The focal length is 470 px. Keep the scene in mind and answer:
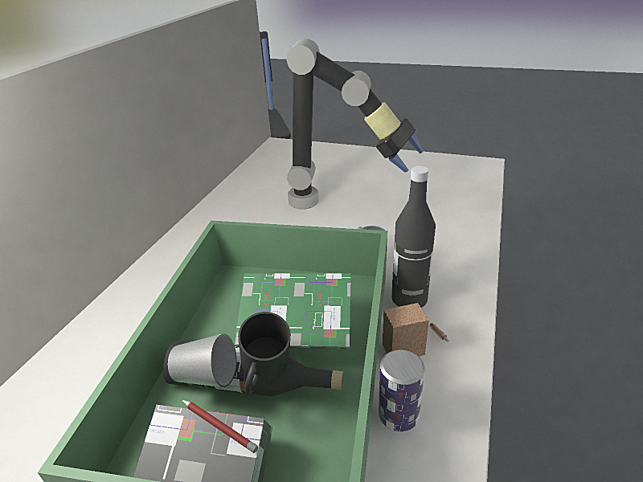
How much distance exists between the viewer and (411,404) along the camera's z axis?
2.334 feet

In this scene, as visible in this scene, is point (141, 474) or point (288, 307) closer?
point (141, 474)

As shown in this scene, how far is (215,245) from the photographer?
107.9cm

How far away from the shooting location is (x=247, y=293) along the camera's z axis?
87.4cm

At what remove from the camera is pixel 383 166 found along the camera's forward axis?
1.541 m

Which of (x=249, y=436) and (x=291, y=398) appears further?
(x=291, y=398)

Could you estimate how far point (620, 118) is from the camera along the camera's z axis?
136.19 inches

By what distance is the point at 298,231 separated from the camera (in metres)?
1.038

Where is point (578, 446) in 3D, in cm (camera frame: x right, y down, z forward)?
(75.0, 60.0, 138.3)

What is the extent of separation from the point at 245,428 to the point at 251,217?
735 millimetres

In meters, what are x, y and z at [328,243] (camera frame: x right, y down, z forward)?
(0.015, 0.006, 1.042)

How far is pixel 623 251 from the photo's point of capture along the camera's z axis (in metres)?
2.146

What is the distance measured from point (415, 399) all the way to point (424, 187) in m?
0.364

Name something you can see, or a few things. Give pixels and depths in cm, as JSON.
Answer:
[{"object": "box", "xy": [405, 329], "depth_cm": 82.6}, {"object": "mug", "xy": [264, 344], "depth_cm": 79.1}]

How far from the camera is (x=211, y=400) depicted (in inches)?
31.97

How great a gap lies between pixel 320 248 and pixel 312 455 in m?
0.456

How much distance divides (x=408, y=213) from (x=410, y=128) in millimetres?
425

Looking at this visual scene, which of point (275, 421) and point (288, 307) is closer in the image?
point (275, 421)
